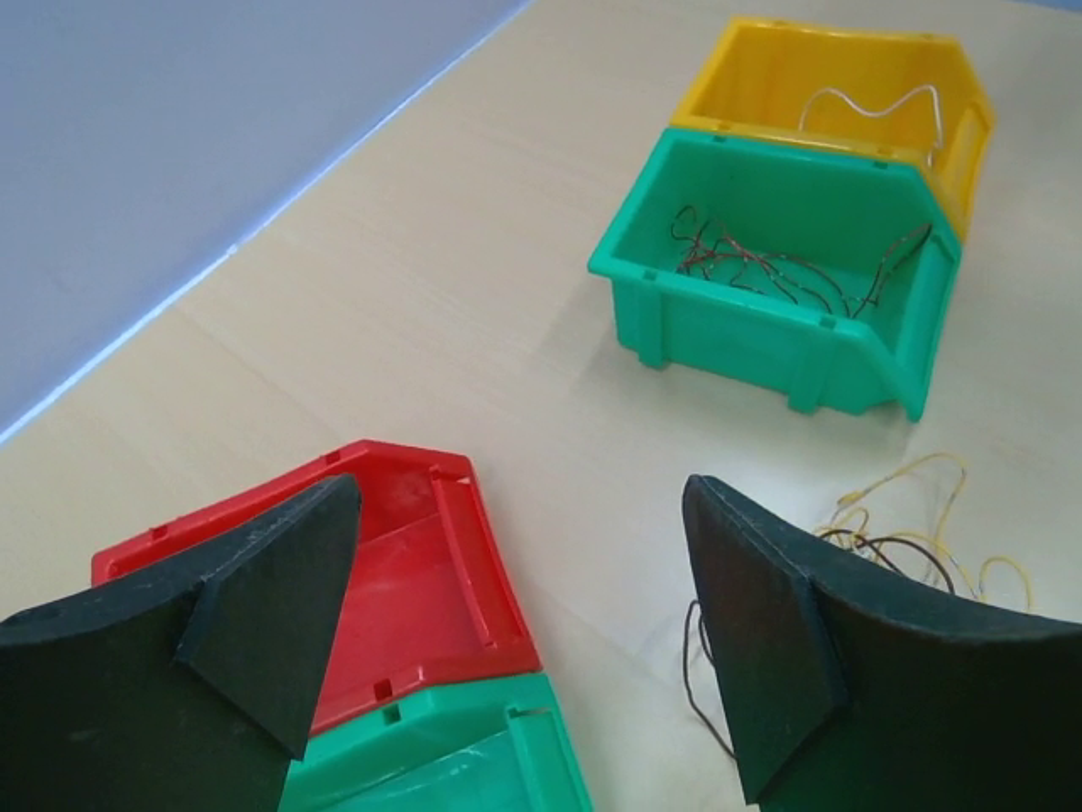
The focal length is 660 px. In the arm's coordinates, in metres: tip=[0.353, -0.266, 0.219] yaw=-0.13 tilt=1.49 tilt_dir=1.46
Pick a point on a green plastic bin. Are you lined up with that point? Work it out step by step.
Green plastic bin: pixel (832, 219)
Going straight down, the gripper lands at: (612, 685)
Error right in the image ≈ 0.150 m
Error up in the image ≈ 0.240 m
Image right, in the arm's axes = (cos(yaw), sin(yaw)) = (cos(-0.13), sin(-0.13)) = (0.992, -0.130)
Image up, in the arm's axes = (-sin(yaw), cos(yaw)) = (0.130, 0.992)
Move = error right × image right + error up × image up = 0.150 × (0.992, -0.130) + 0.240 × (0.130, 0.992) = (0.180, 0.219) m
New position = tip + move = (0.353, -0.266) + (0.180, 0.219) = (0.533, -0.047) m
Length of the move = √(0.180² + 0.219²) = 0.283 m
Lined up (within 0.02 m)? 0.283 ≥ 0.02, so no
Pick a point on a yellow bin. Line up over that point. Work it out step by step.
Yellow bin: pixel (891, 97)
Going straight down, the gripper lands at: (612, 685)
Error right in the image ≈ 0.211 m
Error up in the image ≈ 0.341 m
Image right, in the arm's axes = (cos(yaw), sin(yaw)) = (cos(-0.13), sin(-0.13)) = (0.992, -0.130)
Image up, in the arm's axes = (-sin(yaw), cos(yaw)) = (0.130, 0.992)
Move = error right × image right + error up × image up = 0.211 × (0.992, -0.130) + 0.341 × (0.130, 0.992) = (0.254, 0.311) m
New position = tip + move = (0.353, -0.266) + (0.254, 0.311) = (0.607, 0.045) m
Length of the move = √(0.254² + 0.311²) = 0.402 m
Already lined up (within 0.02 m)? 0.402 ≥ 0.02, so no
